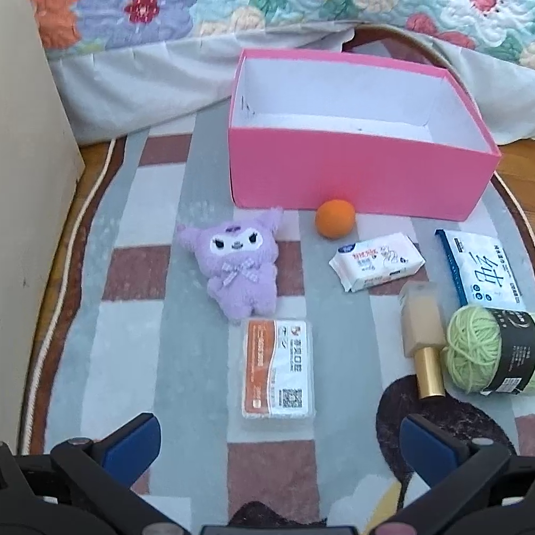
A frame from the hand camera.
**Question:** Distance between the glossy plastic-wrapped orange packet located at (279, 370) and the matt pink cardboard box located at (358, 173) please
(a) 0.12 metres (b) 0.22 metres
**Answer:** (b)

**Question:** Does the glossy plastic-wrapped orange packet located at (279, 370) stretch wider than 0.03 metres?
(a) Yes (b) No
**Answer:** (a)

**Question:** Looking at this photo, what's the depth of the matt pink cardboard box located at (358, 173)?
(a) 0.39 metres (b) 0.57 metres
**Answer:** (a)

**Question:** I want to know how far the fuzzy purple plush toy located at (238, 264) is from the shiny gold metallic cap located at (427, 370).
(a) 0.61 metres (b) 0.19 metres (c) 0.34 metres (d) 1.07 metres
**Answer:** (b)

